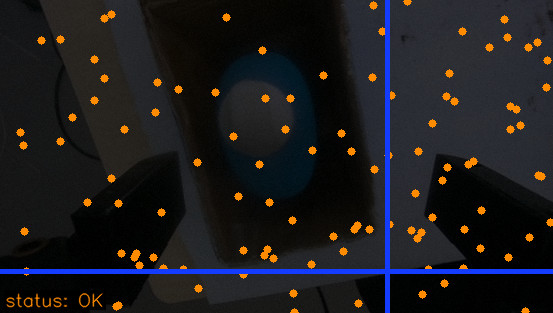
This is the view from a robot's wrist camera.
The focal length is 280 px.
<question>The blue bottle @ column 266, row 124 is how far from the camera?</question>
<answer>11.8 cm</answer>
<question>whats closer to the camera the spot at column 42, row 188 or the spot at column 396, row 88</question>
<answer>The spot at column 396, row 88</answer>
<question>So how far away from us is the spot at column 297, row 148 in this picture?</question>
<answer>14.0 cm</answer>
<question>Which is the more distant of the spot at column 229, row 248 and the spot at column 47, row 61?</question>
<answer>The spot at column 47, row 61</answer>
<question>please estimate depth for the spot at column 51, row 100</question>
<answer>104.9 cm</answer>
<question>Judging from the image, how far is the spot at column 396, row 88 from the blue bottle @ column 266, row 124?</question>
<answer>22.6 cm</answer>
